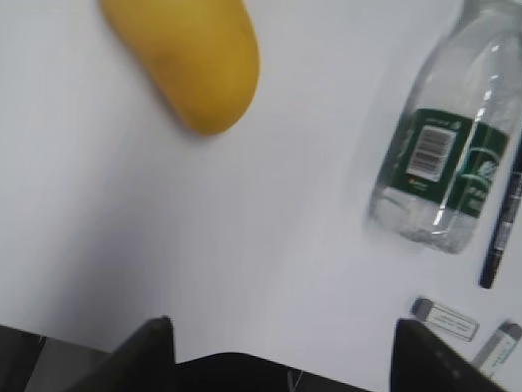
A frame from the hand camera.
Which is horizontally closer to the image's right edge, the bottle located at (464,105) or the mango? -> the bottle
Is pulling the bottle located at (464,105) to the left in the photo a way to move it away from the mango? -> no
